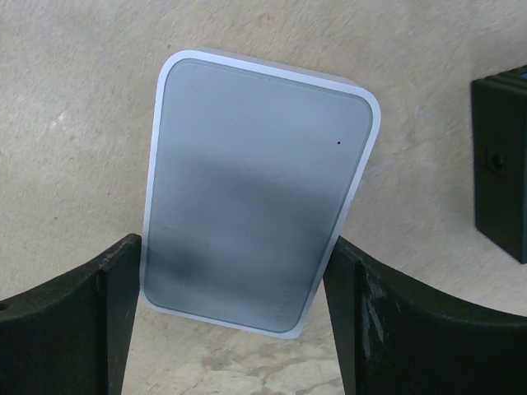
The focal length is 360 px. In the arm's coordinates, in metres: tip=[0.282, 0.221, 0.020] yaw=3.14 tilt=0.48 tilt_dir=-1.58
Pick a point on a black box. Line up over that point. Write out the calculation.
Black box: pixel (524, 100)
Spot straight below the gripper: (232, 265)
Offset right in the image ≈ 0.093 m
Offset up in the image ≈ 0.067 m
Image right, in the arm's axes = (cos(yaw), sin(yaw)) = (cos(3.14), sin(3.14)) = (-1.000, 0.002)
Image up, in the arm's axes = (-sin(yaw), cos(yaw)) = (-0.002, -1.000)
Move = offset right * image right + offset up * image up = 0.093 * (-1.000, 0.002) + 0.067 * (-0.002, -1.000) = (-0.093, -0.067) m
Goal = tip + move = (0.282, 0.221) + (-0.093, -0.067) = (0.189, 0.154) m
Length of the move = sqrt((-0.093)^2 + (-0.067)^2) = 0.115 m
Lined up before moving (within 0.02 m)? 0.115 >= 0.02, so no
